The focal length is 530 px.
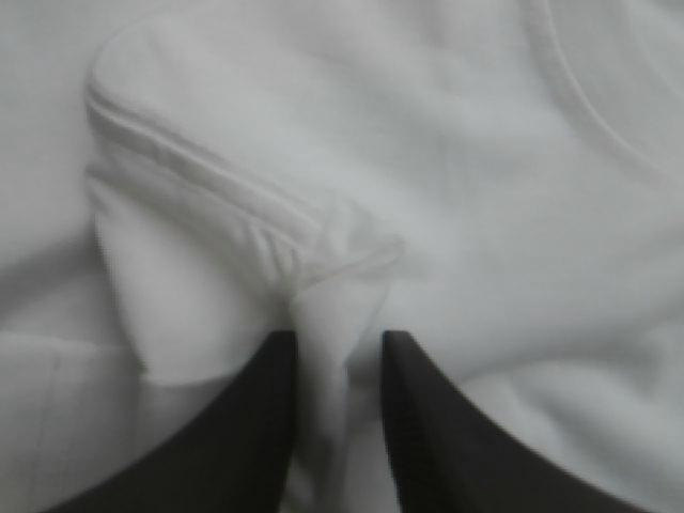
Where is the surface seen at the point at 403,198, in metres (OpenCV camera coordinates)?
(0.017, -0.008, 0.139)

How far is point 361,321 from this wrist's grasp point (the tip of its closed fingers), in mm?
14

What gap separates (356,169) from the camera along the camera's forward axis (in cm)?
13.7

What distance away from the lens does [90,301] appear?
0.12 m

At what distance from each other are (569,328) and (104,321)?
116mm

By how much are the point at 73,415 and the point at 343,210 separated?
0.07 m

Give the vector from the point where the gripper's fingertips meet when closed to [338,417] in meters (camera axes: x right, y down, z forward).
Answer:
(-0.001, 0.013, 0.007)

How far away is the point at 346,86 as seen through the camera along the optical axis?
137 mm

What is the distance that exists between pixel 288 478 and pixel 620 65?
0.13 metres

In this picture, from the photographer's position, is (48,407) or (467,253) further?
(467,253)

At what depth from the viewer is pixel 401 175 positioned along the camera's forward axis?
139mm

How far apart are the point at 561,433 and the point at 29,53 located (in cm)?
15.8

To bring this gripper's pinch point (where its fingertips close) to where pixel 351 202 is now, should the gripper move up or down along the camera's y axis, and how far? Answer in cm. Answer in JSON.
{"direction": "up", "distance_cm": 3.9}

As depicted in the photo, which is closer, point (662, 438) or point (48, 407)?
point (48, 407)

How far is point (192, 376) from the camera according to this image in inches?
4.81

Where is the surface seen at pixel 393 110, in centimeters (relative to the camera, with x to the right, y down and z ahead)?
(1.5, -3.1, 13.8)

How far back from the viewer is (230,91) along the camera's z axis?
13.1cm

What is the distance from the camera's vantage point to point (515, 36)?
0.14 m

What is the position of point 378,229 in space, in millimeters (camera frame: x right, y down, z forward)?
(11, 0, 134)

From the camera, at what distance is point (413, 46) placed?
13.8 cm

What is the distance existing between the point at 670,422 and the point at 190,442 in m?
0.13

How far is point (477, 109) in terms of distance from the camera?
141 mm

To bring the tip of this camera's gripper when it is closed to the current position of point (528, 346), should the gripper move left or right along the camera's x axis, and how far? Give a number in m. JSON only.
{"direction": "right", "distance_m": 0.048}
